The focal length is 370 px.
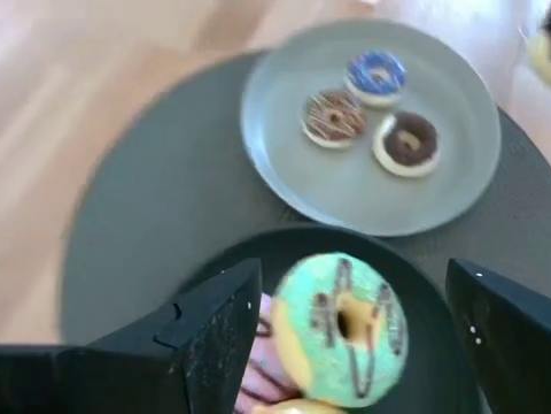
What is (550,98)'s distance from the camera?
0.317 metres

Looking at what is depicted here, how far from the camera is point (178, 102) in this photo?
318 millimetres

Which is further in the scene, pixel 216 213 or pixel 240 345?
pixel 216 213

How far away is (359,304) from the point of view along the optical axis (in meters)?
0.206

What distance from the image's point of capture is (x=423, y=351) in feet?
0.748

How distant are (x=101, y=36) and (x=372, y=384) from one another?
1.175 ft

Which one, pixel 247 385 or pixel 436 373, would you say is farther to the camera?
pixel 436 373

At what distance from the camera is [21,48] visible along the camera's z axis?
13.50 inches

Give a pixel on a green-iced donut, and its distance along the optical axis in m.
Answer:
[341, 328], 0.192 m

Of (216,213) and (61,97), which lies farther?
(61,97)

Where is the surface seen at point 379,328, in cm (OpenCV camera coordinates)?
(5.8, 6.8, 20.2)

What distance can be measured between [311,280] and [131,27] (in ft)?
0.969

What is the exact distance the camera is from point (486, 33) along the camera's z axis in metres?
0.349

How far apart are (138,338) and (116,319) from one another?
0.689ft

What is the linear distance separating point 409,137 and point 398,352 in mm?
157

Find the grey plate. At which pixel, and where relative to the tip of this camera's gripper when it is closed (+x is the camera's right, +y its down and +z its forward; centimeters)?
(284, 173), offset (-1.3, -4.6, 17.4)

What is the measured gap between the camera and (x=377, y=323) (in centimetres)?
20.3

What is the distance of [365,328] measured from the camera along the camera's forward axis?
0.201 meters

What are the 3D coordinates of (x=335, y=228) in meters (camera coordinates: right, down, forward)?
(0.040, 0.014, 0.242)
